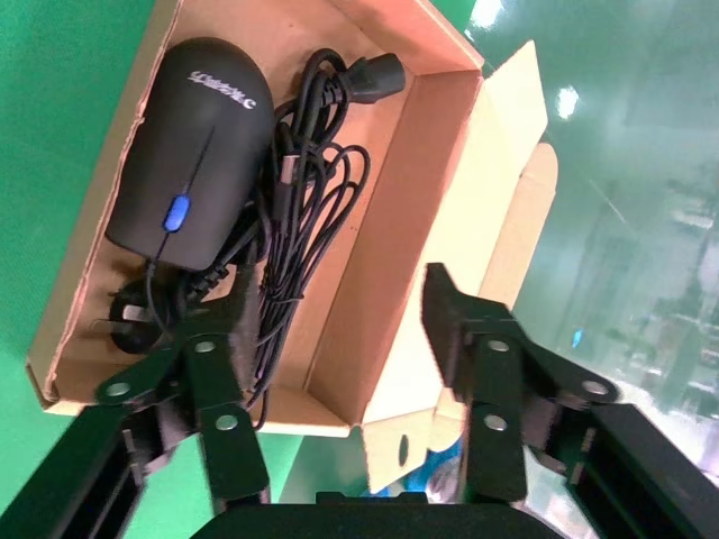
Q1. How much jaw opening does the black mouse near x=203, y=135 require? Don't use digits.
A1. Six centimetres

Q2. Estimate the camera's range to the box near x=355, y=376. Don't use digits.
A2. Thirty-three centimetres

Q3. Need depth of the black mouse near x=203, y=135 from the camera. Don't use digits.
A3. Twenty-two centimetres

